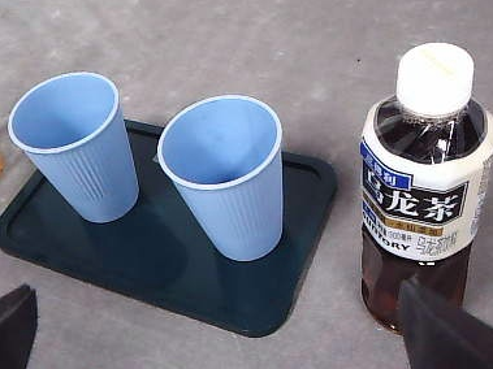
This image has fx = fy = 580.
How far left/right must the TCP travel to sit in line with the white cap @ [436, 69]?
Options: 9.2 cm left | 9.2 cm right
9.2 cm right
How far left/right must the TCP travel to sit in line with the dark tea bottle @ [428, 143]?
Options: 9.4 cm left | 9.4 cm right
9.4 cm right
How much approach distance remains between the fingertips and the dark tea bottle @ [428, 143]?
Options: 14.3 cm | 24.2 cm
14.3 cm
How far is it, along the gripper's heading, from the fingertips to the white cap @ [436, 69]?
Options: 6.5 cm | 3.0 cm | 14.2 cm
14.2 cm
